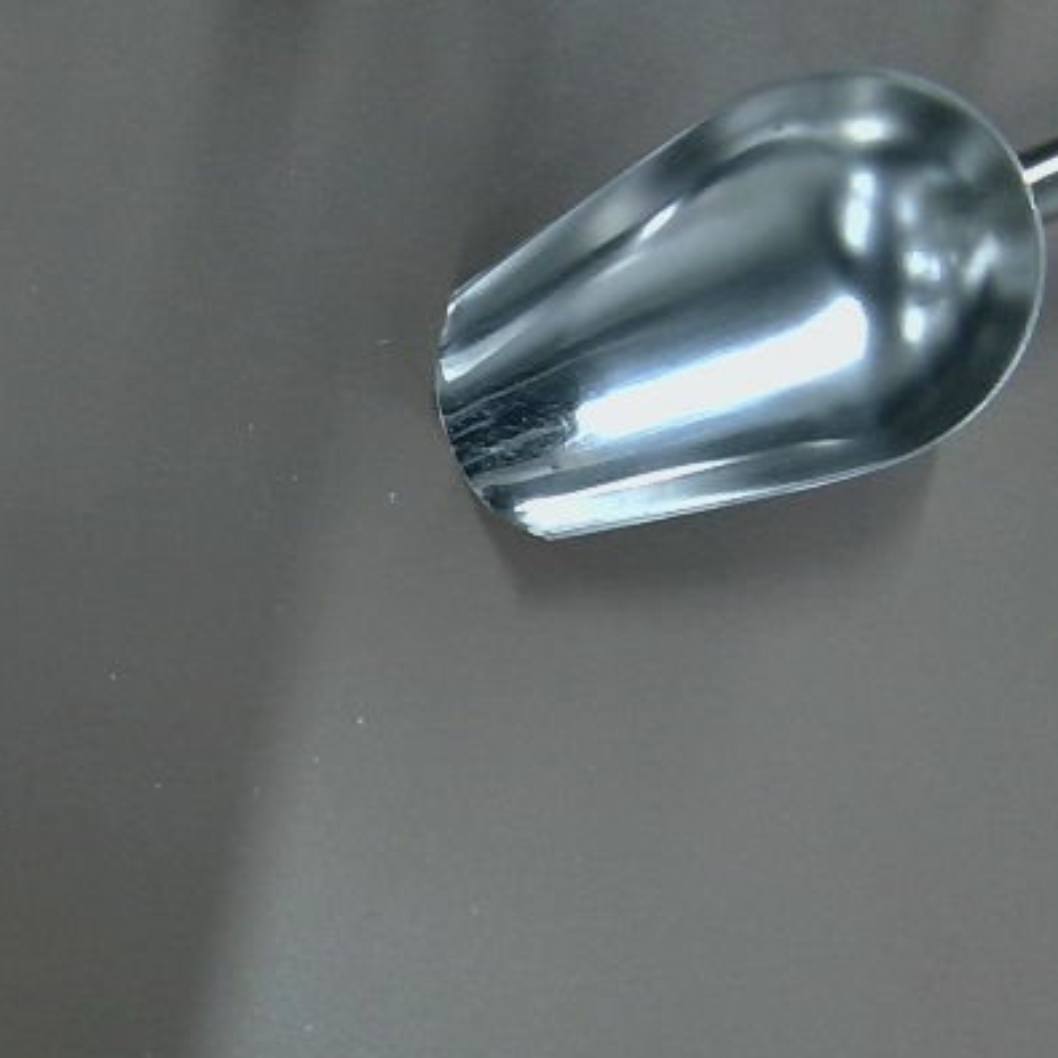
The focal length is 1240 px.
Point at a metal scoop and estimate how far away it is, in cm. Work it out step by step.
Location: (748, 312)
Edge pixels: (784, 85), (889, 468)
Span in the image = sqrt((889 - 784)**2 + (468 - 85)**2) = 397 px
True span ~ 9.7 cm
Depth = focal length * true span / span in the image = 1240 * 9.7 / 397 = 30.3 cm
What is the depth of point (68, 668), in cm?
34.5
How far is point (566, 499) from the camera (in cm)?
32.3
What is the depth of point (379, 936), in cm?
34.2
